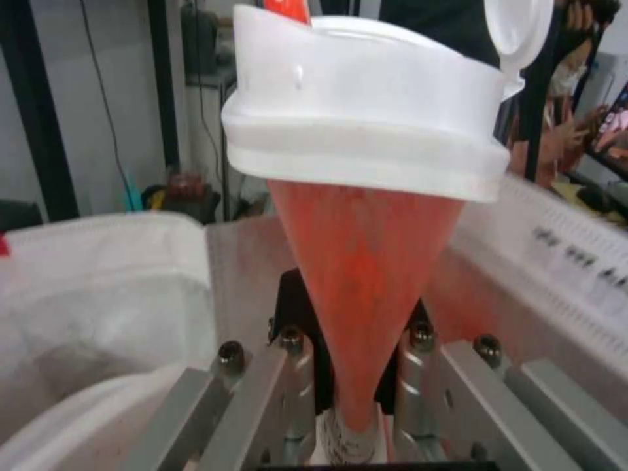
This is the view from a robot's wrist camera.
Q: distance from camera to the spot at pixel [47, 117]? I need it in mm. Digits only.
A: 619
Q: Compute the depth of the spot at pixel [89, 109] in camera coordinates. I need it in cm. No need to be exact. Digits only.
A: 78
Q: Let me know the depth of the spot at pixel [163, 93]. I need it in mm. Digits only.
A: 1124
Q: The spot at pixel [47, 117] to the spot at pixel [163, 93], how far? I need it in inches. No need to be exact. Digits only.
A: 22
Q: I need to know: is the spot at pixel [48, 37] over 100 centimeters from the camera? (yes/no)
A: No.
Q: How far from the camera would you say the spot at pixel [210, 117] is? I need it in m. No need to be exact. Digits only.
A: 1.58
